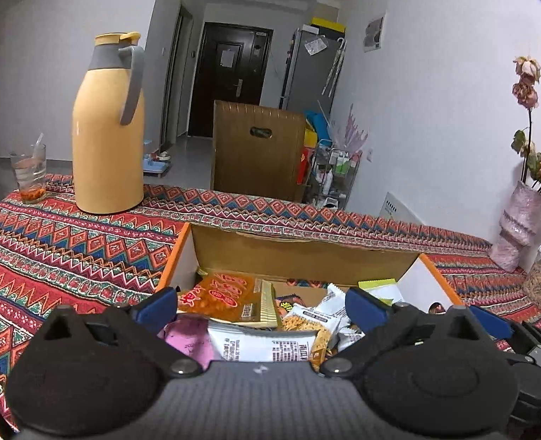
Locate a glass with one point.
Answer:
(30, 173)

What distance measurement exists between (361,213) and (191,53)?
12.020ft

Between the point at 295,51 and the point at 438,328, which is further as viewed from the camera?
the point at 295,51

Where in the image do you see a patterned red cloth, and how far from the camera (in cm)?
[72,242], 30.7 cm

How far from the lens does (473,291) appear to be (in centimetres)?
39.3

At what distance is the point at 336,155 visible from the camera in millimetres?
1864

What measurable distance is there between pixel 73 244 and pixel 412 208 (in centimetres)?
139.9

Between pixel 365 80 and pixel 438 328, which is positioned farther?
pixel 365 80

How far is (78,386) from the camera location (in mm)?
39

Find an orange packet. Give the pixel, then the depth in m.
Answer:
(220, 296), 0.207 m

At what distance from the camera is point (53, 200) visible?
391 millimetres

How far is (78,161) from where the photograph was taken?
1.146 ft

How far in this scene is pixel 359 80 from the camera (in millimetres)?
2029

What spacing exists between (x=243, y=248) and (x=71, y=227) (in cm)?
29.0

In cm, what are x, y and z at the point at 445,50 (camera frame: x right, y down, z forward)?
(90.9, -87.2, 91.6)

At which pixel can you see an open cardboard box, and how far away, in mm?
[301, 251], 322 mm

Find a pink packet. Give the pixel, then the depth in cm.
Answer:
[187,336], 17.0 cm

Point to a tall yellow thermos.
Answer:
(107, 129)

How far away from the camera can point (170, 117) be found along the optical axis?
11.261 ft

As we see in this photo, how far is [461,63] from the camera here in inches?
32.51

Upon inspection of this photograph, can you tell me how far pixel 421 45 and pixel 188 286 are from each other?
67.16 inches

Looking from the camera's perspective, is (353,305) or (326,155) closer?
(353,305)

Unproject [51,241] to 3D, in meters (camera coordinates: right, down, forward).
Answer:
(-0.329, 0.031, 0.295)
